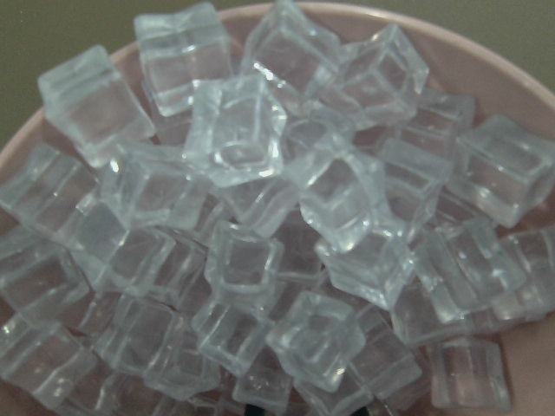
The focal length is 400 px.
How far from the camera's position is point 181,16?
11.9 centimetres

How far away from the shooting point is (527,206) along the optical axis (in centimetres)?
11.9

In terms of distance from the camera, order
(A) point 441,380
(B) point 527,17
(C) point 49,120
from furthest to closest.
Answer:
(B) point 527,17 > (A) point 441,380 > (C) point 49,120

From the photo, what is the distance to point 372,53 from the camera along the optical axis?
119 mm

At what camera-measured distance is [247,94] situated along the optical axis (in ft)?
0.38

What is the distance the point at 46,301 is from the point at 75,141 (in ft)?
0.16

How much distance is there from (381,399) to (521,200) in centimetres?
8.0

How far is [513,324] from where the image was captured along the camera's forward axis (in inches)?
5.08

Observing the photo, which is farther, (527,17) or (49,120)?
(527,17)

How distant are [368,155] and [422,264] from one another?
3.9cm

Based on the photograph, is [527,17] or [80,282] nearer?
[80,282]

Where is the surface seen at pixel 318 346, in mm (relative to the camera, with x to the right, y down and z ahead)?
(12, 41, 122)

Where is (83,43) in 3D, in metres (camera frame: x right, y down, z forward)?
(-0.118, -0.101, 0.243)

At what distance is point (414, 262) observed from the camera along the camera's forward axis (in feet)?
0.42

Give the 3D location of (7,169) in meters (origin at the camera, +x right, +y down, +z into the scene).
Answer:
(-0.080, -0.012, 0.119)

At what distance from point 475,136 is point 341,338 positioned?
2.91 inches

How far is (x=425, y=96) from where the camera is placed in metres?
0.12

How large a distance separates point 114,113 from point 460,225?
0.11 metres

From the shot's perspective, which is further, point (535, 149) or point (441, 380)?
point (441, 380)

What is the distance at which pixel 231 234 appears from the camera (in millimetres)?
126

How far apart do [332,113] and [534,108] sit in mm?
58

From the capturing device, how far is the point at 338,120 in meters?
0.12

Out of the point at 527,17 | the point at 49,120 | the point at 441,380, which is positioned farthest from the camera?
the point at 527,17
